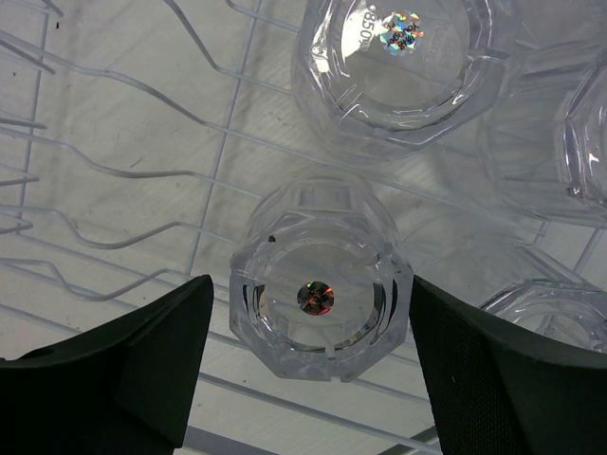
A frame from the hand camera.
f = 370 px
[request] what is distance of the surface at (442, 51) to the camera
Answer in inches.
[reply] approximately 4.4 inches
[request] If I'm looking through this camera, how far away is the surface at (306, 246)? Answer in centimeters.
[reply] approximately 12.6 centimeters
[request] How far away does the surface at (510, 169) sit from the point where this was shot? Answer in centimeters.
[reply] approximately 15.1 centimeters
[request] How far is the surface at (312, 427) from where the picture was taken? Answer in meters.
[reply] approximately 0.277 meters
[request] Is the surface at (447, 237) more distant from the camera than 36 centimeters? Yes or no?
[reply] no
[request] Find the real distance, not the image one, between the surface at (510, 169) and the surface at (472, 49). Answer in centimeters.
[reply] approximately 5.9 centimeters
